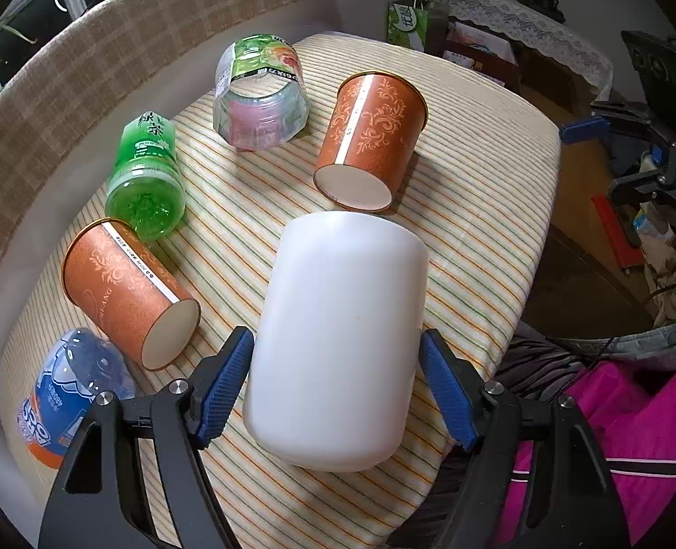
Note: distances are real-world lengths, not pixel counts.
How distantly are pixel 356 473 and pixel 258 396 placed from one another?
85 mm

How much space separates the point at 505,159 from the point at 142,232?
0.330m

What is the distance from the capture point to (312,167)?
0.215 m

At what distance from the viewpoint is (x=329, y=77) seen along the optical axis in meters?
0.280

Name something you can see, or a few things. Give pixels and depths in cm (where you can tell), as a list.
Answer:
- white cup (339, 336): 9.5 cm
- green tea bottle (147, 179): 14.6 cm
- orange paper cup (370, 135): 15.2 cm
- striped worktop (475, 229): 18.9 cm
- grapefruit-label bottle (261, 99)
- blue-label bottle (64, 394)

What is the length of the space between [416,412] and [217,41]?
0.465 metres

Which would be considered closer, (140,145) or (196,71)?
(140,145)

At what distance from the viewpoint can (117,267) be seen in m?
0.118

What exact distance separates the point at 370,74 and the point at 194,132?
8.12 inches

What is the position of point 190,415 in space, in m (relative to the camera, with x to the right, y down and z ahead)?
(-0.043, 0.042, 0.066)

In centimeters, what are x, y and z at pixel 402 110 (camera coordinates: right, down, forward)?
(4.3, -10.9, 15.8)

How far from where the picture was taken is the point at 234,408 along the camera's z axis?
0.481 ft

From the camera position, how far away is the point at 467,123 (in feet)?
0.783

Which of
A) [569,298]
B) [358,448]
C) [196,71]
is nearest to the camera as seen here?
[358,448]

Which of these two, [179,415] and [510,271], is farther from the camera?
[510,271]

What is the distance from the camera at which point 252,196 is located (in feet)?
0.676

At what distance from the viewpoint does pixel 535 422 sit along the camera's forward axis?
0.200 feet

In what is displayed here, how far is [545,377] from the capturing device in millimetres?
253
